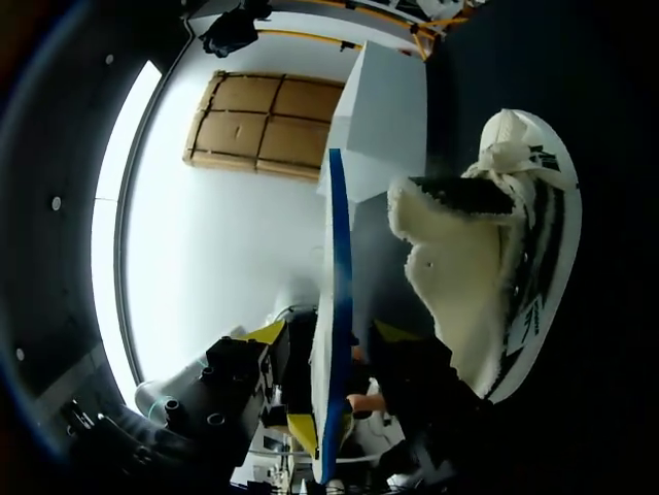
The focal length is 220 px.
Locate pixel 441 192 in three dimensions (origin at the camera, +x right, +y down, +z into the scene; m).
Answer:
(0.051, -0.025, 0.091)

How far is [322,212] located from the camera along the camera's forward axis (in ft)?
4.870

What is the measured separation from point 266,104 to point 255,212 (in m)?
0.783

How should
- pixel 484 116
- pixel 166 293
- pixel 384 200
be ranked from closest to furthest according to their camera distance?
pixel 484 116 → pixel 384 200 → pixel 166 293

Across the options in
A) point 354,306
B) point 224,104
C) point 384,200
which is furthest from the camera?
point 224,104

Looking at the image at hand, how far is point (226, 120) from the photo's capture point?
47.93 inches

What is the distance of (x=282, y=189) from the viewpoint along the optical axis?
1.430 metres

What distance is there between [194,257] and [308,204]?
0.924m

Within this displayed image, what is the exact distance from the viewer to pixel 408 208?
130mm

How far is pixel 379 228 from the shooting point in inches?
19.41

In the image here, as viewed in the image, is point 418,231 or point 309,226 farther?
point 309,226

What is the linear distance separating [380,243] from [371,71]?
0.360 metres

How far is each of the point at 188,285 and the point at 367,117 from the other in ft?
5.328

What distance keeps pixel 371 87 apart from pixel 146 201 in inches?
72.45

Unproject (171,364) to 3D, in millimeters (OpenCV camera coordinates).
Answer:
(-1433, 1071, 1340)

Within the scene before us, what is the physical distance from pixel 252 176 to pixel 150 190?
36.21 inches

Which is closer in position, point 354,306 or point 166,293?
point 354,306

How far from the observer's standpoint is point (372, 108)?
0.305 meters

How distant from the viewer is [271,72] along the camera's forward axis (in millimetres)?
1232

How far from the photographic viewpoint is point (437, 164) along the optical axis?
0.968 feet

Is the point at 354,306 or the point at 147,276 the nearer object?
the point at 354,306

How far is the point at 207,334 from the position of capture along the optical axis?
1.398m

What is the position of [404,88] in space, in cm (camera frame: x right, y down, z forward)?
(13.7, -29.5, 31.5)
